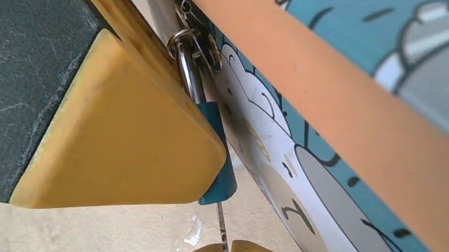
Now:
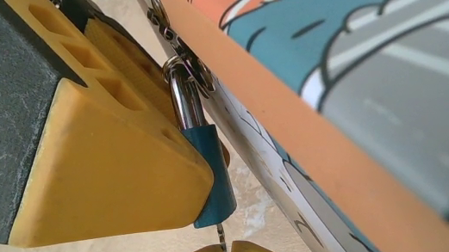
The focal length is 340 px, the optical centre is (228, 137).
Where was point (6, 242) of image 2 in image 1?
moved
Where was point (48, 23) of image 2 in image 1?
moved
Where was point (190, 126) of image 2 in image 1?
moved
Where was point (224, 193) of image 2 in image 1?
on the gripper
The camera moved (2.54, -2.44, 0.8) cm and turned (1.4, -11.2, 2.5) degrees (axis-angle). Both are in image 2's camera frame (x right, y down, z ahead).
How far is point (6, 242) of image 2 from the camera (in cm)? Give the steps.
In image 1: it moved, so can't triangulate
Estimated depth ≈ 6.8 cm
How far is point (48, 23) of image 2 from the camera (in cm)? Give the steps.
In image 1: it moved, so can't triangulate
Estimated depth ≈ 8.2 cm
